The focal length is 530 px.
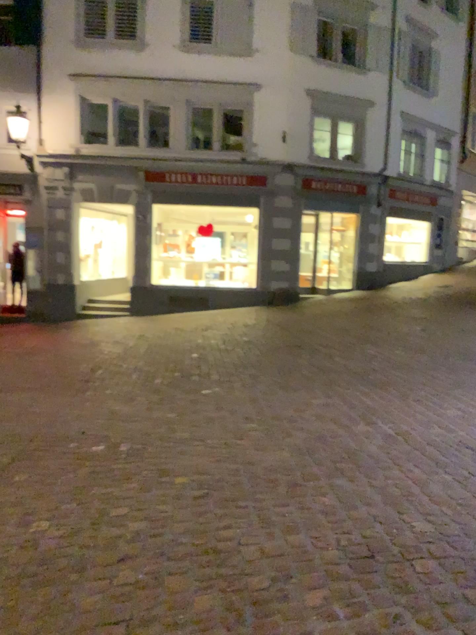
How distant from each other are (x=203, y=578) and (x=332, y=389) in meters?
2.83

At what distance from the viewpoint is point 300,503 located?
2.63 m

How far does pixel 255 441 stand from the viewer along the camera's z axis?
3594 mm

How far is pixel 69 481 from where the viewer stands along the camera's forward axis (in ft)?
10.4

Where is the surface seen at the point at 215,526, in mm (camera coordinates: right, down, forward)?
(-99, 1003, 2473)

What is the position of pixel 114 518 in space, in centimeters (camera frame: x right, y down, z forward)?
(-61, 103, 264)

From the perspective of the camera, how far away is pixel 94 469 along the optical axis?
131 inches

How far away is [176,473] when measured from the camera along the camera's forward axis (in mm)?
3146

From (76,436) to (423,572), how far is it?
2.77m

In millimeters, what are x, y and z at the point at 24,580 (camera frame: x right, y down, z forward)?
(-871, 1107, 2178)

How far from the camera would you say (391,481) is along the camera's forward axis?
2.80 meters

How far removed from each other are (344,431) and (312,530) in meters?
1.35

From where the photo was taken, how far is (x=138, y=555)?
7.48ft

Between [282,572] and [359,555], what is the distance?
1.07 feet

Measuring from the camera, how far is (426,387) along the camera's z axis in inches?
178

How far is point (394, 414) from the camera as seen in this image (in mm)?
3902
